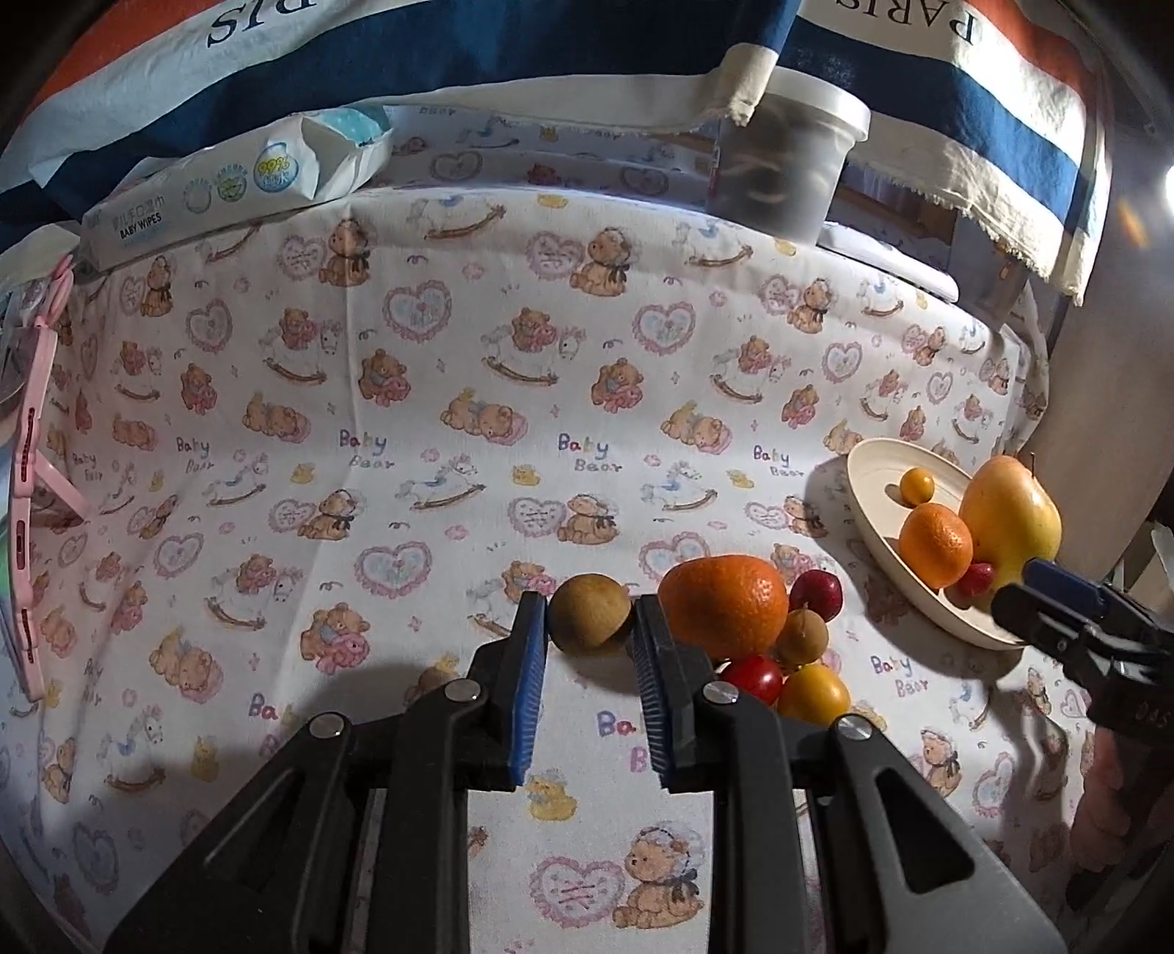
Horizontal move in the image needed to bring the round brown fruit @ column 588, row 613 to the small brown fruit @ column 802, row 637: right.
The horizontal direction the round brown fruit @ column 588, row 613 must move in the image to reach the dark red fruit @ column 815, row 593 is right.
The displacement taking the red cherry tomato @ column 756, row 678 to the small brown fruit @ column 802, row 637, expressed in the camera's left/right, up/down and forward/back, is 1.1 inches right, 0.3 inches up and 0.8 inches forward.
